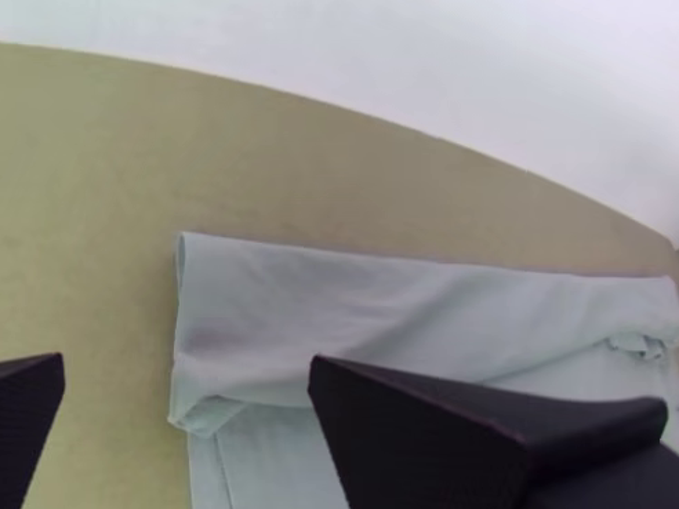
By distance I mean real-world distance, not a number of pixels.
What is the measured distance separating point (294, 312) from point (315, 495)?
0.348 feet

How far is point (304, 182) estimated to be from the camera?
0.34 m

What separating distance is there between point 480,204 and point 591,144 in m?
0.27

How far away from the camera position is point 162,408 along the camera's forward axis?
0.21 meters

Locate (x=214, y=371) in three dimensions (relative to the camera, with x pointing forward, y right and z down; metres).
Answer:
(0.224, -0.059, 0.058)

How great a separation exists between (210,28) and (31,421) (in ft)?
1.15

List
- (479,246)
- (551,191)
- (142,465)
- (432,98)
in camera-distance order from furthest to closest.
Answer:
(551,191)
(432,98)
(479,246)
(142,465)

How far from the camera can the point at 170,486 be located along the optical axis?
192 millimetres

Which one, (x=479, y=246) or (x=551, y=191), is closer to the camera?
(x=479, y=246)

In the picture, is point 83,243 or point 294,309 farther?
point 294,309

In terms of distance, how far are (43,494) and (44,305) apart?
0.319 ft

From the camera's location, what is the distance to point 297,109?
1.286 ft

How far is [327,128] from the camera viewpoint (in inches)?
15.62

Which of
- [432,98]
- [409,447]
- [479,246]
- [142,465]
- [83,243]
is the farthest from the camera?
[432,98]

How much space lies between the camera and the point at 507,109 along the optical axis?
0.50 m

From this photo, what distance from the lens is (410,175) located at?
1.364ft

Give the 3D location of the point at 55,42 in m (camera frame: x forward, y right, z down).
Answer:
(0.308, -0.218, -0.177)

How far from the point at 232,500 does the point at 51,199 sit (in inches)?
7.70

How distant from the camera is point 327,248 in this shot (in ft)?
1.05

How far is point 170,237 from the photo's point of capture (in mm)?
264

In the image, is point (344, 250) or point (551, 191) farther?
point (551, 191)

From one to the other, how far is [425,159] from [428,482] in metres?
0.40

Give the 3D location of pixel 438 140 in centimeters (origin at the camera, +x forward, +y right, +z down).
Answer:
(47.9, 10.7, -11.5)
